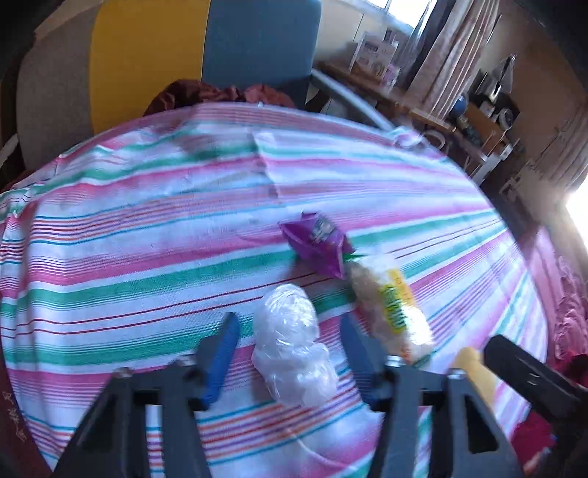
* **pixel of the purple packet:** (315,242)
* **striped tablecloth visible:** yes
* **range pixel (140,173) to pixel (312,387) (mm):** 232
* **point-to-point distance pixel (203,123)–pixel (388,291) (mm):** 269
